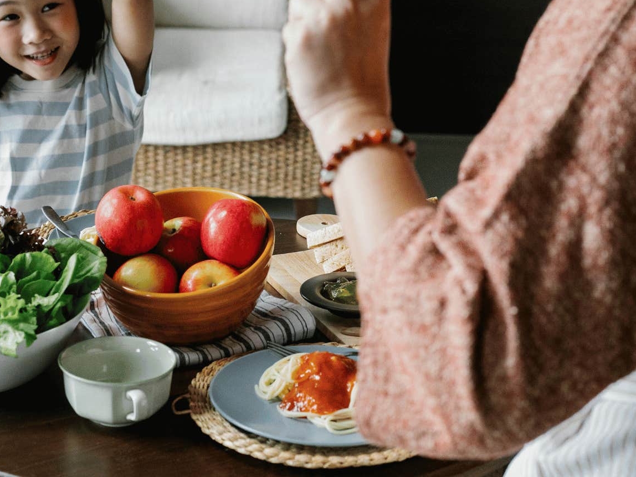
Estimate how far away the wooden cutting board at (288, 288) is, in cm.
132.8
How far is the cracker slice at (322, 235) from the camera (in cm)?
138.4
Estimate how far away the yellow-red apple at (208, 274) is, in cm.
112.2
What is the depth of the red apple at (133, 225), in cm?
114.4
